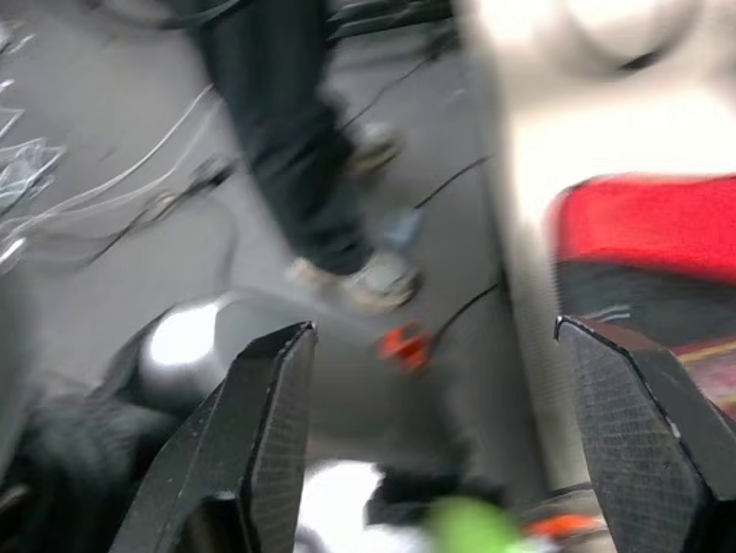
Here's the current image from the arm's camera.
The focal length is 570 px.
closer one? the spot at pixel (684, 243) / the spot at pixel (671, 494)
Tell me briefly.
The spot at pixel (671, 494), by the look of it.

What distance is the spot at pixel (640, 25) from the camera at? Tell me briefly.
Somewhere near 26.4 cm.

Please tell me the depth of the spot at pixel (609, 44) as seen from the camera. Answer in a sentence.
Its depth is about 26.1 cm.

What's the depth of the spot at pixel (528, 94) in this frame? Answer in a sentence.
That's 25.6 cm.

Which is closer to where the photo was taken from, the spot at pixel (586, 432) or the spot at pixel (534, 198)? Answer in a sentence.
I'd say the spot at pixel (586, 432).

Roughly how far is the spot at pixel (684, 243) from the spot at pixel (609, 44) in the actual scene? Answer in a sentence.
My estimate is 12.3 cm.

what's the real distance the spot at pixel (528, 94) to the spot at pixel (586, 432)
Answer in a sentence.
It's about 19.7 cm.

